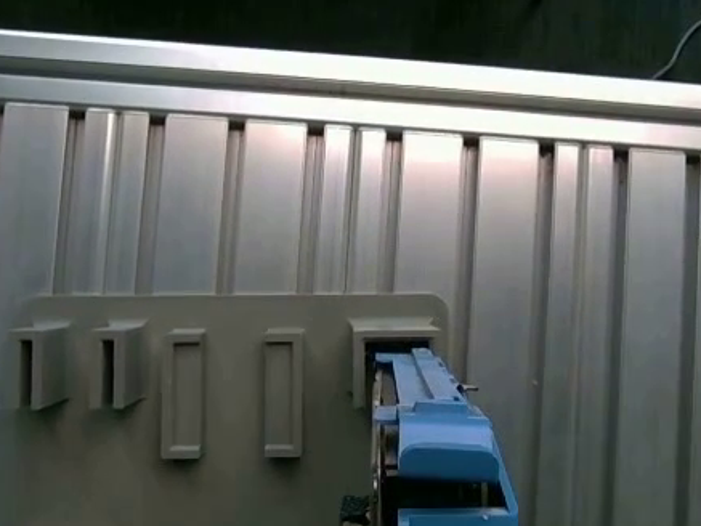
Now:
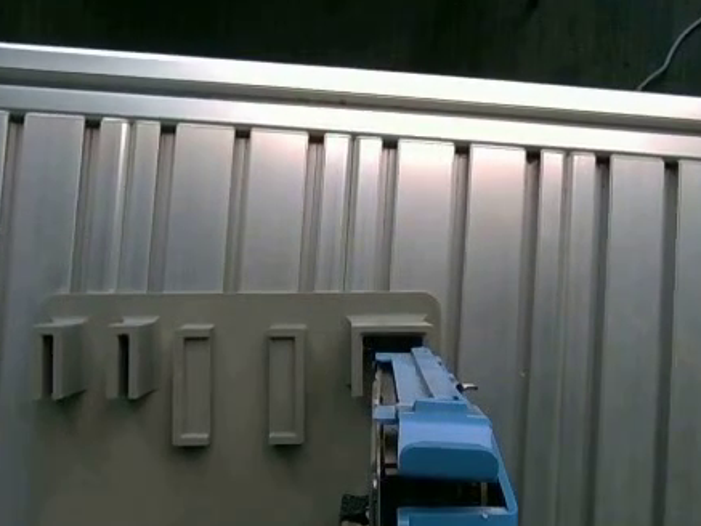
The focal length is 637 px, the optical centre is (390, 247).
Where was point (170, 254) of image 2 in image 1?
[160, 253]
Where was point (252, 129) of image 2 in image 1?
[247, 120]
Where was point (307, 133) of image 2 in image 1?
[305, 125]
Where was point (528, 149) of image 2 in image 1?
[541, 142]
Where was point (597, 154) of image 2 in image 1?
[614, 147]
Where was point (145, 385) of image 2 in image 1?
[131, 394]
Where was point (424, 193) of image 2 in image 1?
[430, 188]
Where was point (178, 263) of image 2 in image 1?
[168, 263]
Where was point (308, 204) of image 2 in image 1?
[307, 200]
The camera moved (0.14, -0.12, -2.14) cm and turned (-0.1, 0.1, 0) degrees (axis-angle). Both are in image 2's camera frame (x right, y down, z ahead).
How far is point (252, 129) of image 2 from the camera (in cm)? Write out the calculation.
In image 1: (247, 120)
Lens distortion: small
Without the rotation = (247, 120) rotated by (0.1, -0.1, 0) degrees = (246, 119)
Parallax in y = 119 − 129 = -10 px
Pixels from centre = 119 − 247 = -128 px
Depth = (focal length × move down − pixels from centre × move ahead) ÷ parallax = (637 × (-0.12) − (-128) × (-2.14)) ÷ (-10) = (-76.44 − 273.92) ÷ (-10) = -350.36 ÷ (-10) = 35.0 cm
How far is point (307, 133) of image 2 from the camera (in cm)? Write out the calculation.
In image 1: (305, 125)
Lens distortion: small
Without the rotation = (305, 125) rotated by (0.1, -0.1, 0) degrees = (304, 124)
Parallax in y = 124 − 133 = -9 px, too small to triangulate
Depth ≈ 34.3 cm
